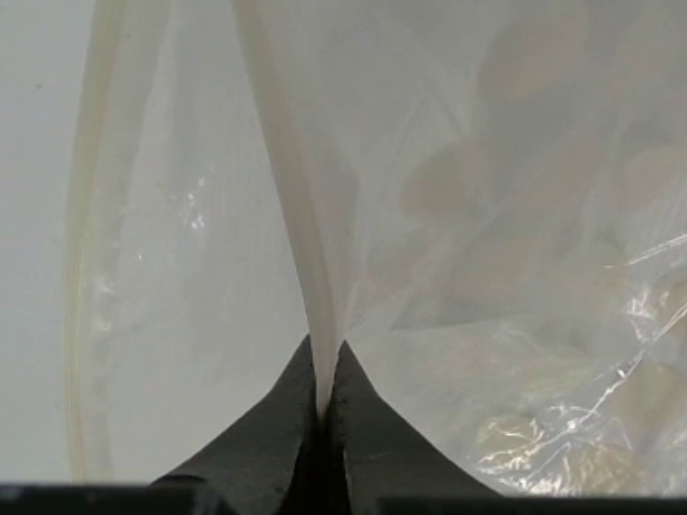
Q1. Looking at this photo, is point [109, 116] or point [380, 445] farther from where the picture was taken?
A1. point [109, 116]

Q2. Distance from point [17, 358] to point [324, 239]? Report lengths in m. Round it. Leave out the unit.
A2. 0.19

Q3. distance camera point [463, 360]
Report lengths in m. Round it. Leave out the unit.
A3. 0.31

